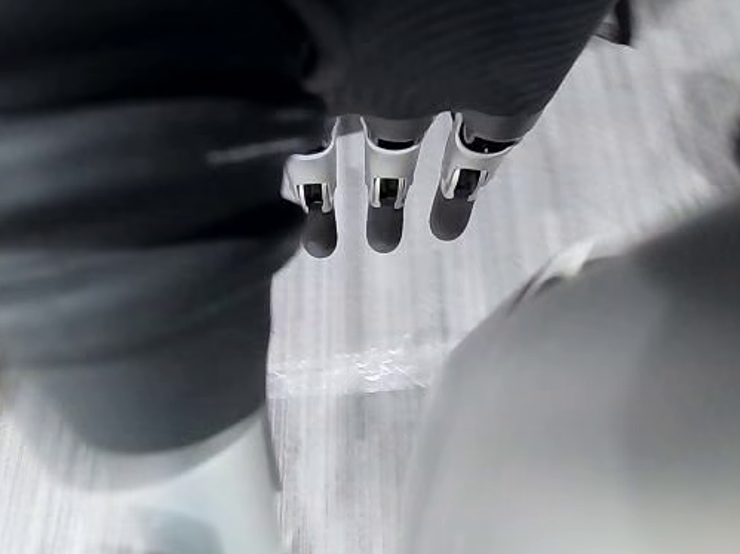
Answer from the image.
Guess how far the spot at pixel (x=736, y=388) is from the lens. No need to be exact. About 11 centimetres
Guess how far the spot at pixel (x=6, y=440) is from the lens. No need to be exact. About 84 centimetres
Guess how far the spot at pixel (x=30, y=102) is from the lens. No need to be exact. About 4 centimetres
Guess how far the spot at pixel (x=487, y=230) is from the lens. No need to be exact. About 65 centimetres
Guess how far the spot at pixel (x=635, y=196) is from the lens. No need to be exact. About 59 centimetres
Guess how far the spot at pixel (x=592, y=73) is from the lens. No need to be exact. About 67 centimetres
